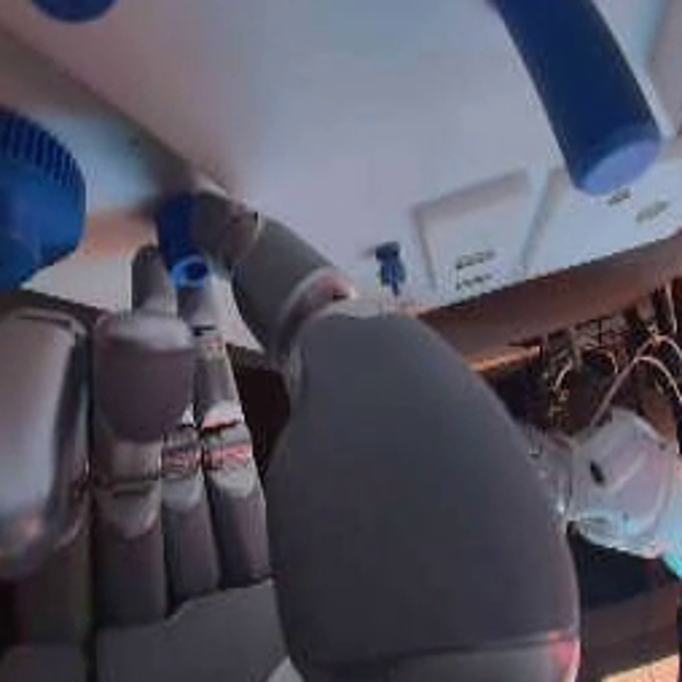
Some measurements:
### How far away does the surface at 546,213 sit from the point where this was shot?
About 0.168m.

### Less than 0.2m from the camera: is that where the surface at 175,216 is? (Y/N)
Y.

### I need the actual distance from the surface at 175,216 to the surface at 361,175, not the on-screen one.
About 0.065m.

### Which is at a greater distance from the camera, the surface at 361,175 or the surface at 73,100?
The surface at 361,175.

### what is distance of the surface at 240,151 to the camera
About 0.095m.

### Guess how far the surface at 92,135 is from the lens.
About 0.077m.

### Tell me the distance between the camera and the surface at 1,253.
About 0.071m.

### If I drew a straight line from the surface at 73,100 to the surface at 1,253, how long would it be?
About 0.041m.

